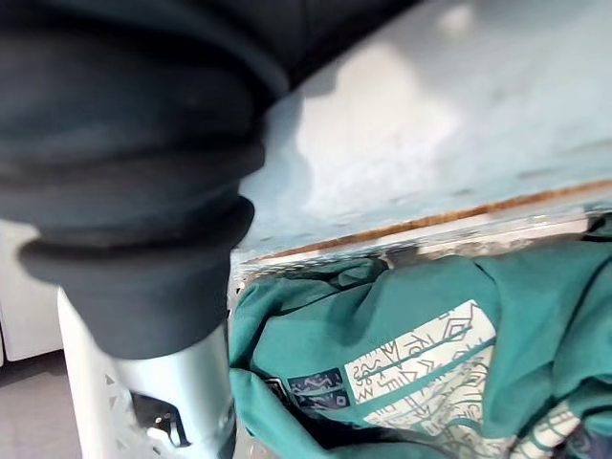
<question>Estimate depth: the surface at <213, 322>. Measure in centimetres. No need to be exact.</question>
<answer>7 centimetres</answer>
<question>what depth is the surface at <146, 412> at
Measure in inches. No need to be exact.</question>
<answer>3 inches</answer>
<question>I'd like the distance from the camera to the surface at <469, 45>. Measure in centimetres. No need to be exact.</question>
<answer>4 centimetres</answer>
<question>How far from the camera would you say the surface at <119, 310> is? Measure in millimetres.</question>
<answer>53 millimetres</answer>
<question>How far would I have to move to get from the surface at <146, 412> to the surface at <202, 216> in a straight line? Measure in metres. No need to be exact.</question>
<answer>0.05 metres</answer>
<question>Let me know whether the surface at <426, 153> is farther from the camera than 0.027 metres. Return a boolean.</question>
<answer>true</answer>
